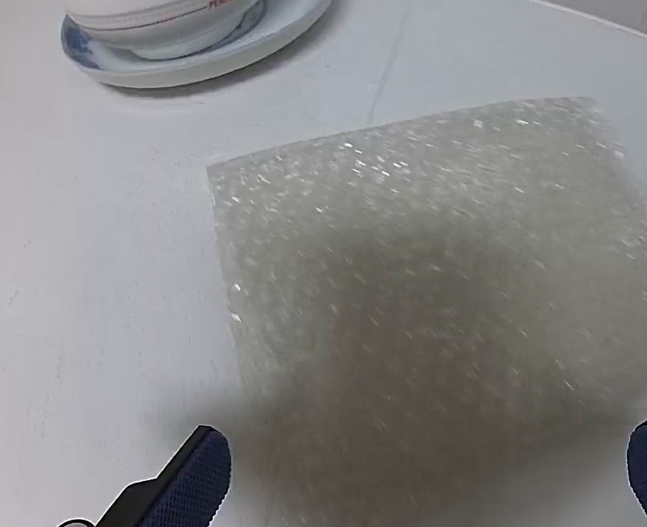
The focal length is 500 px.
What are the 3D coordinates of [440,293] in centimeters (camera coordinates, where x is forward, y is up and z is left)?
(21.4, -1.3, -5.1)

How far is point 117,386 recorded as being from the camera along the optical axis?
0.204 meters

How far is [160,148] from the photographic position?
10.43 inches

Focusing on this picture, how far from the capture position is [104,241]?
0.239 metres

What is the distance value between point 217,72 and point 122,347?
16.1cm

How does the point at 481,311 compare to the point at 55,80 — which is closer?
the point at 481,311

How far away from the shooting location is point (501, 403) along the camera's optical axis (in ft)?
0.624

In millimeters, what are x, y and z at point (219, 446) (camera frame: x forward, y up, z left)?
(106, -40, 25)

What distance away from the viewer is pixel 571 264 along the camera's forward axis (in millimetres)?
219

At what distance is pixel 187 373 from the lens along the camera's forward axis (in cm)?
20.5

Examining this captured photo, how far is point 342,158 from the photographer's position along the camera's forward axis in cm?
25.3

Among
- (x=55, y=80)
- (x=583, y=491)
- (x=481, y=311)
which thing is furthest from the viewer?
(x=55, y=80)

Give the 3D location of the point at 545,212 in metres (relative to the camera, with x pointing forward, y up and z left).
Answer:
(0.233, 0.027, -0.112)

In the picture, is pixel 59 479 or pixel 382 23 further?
pixel 382 23

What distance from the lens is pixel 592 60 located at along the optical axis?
293mm

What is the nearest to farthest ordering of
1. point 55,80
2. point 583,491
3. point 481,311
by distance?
1. point 583,491
2. point 481,311
3. point 55,80

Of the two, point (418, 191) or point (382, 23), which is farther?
point (382, 23)

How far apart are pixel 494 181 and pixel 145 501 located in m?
0.221

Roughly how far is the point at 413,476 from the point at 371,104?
0.647 ft

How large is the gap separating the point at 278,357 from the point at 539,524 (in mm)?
128

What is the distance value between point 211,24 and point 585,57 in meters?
0.250

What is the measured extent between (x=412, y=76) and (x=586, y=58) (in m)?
0.133

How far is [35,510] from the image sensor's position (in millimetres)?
179
